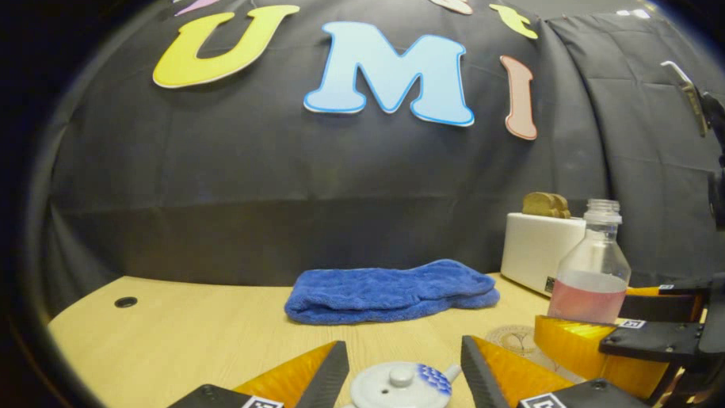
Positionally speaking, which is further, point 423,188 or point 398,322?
point 423,188

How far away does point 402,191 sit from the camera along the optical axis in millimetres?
517

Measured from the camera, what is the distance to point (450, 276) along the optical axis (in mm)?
440

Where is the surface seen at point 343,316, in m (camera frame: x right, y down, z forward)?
(-0.032, 0.181, 0.329)

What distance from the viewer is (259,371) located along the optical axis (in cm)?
19.8

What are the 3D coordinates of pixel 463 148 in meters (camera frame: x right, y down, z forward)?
(0.229, -0.152, 0.541)

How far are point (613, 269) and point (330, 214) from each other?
1.493 ft

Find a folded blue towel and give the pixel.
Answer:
[391,291]

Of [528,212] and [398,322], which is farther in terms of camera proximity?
[528,212]

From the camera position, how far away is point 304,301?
339 mm

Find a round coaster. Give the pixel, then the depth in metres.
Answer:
(517, 337), 0.238 metres

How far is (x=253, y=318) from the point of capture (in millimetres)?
327

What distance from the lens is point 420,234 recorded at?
526 millimetres

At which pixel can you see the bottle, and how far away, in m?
(593,273), 0.109 m

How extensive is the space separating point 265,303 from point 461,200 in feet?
1.55

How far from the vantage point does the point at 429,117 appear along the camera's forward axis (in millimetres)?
525

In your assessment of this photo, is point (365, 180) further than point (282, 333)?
Yes

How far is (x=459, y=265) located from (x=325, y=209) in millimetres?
313

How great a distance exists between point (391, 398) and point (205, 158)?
1.741 ft

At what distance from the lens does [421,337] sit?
11.07 inches
